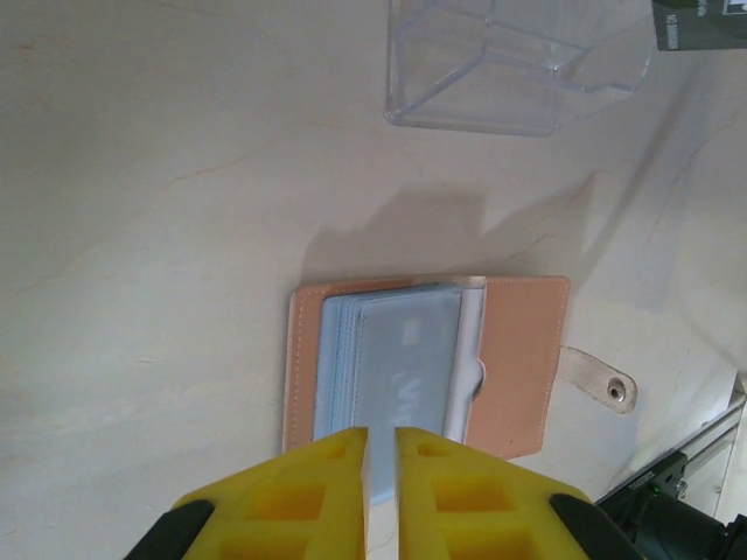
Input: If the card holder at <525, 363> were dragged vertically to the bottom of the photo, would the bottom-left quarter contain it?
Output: no
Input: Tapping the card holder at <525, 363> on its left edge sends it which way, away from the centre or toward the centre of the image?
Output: away from the centre
